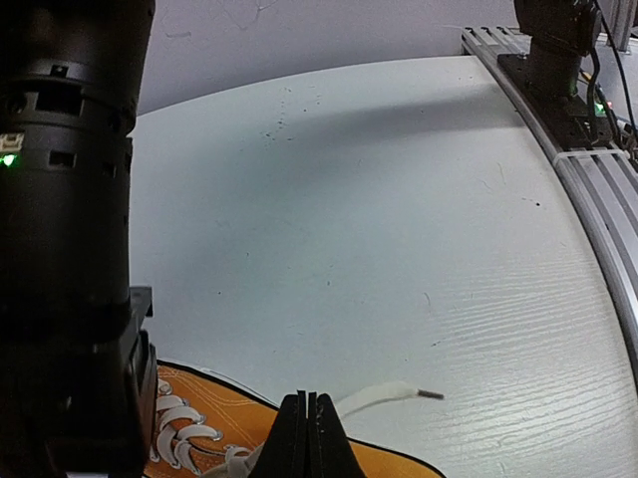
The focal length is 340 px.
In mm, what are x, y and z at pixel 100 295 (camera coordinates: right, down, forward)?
(-51, 15, 71)

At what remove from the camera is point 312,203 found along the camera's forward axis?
30.8 cm

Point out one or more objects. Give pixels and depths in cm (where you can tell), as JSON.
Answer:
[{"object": "arm bases", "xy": [558, 49], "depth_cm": 24.8}, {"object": "white lace", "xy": [394, 395]}, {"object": "aluminium rail", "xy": [588, 169], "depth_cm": 24.2}]

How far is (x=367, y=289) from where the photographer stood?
0.799ft

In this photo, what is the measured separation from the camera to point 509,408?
16.6cm

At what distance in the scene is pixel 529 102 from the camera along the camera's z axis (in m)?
0.315

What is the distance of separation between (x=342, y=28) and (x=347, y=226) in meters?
0.341

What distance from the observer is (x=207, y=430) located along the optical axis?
15.7 cm

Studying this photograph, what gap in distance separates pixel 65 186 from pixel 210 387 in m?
0.163

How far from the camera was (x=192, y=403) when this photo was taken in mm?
178

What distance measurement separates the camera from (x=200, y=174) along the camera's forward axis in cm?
37.9

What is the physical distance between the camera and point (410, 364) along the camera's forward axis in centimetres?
20.2

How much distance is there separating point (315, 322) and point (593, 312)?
209 millimetres

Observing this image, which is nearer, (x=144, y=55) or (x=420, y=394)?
(x=144, y=55)

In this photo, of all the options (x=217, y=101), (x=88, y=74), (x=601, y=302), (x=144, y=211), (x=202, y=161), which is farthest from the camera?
(x=217, y=101)

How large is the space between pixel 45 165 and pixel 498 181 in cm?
31.7

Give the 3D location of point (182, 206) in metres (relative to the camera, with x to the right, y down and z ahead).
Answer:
(-0.138, -0.028, 0.351)

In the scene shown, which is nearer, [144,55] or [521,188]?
[144,55]
